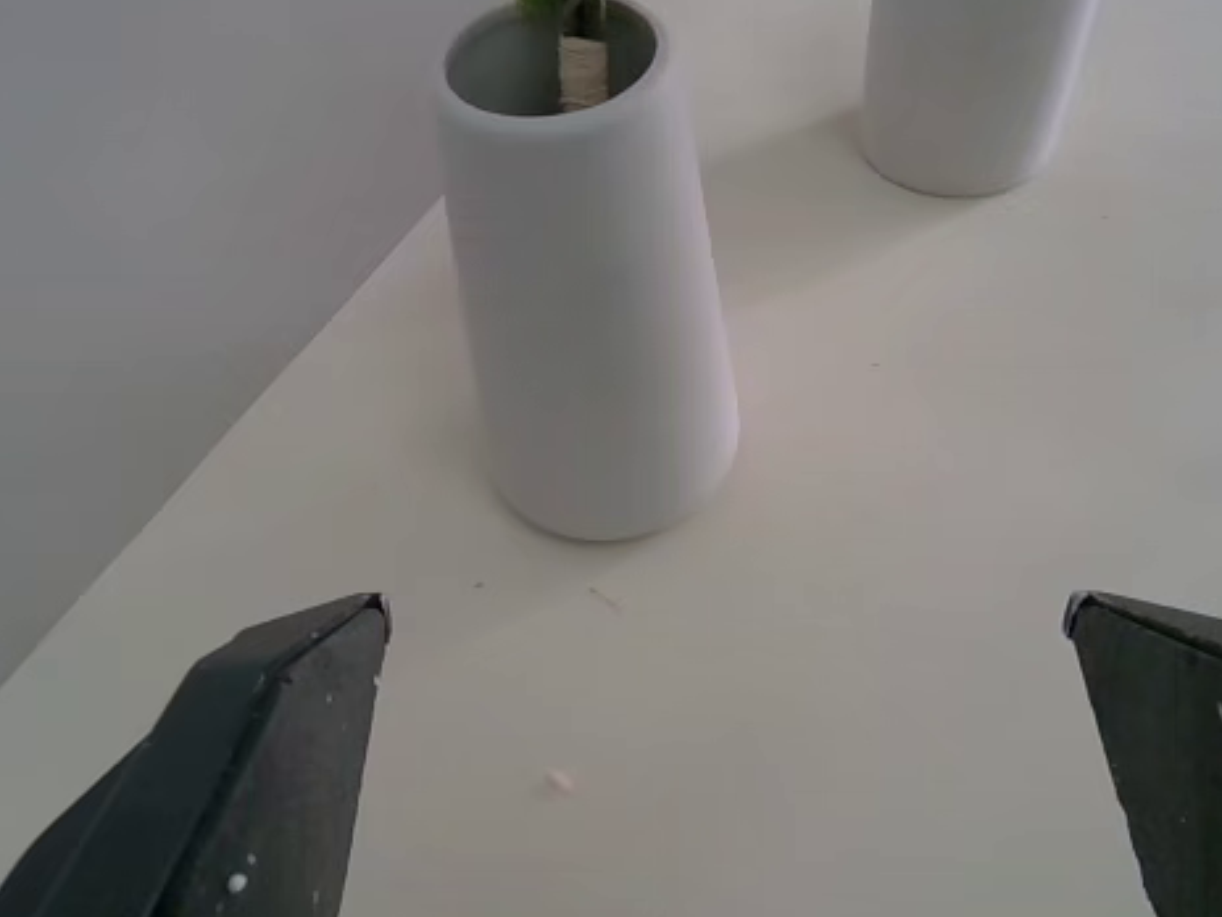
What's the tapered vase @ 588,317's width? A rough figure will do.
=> 6 cm
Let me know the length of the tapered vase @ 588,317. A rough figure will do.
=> 14 cm
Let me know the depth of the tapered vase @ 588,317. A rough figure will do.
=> 25 cm
